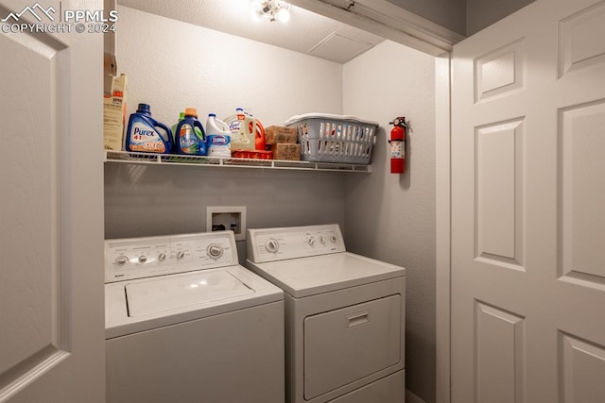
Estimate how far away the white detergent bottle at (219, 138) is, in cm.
163.6
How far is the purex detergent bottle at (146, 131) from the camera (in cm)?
151.1
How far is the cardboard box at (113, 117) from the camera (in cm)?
141.1
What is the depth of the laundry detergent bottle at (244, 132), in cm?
178.5
